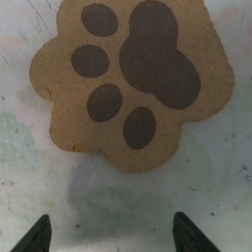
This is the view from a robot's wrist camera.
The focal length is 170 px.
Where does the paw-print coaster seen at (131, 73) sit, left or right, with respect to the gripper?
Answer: Right
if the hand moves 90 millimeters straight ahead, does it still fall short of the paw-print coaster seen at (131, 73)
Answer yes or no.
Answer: No
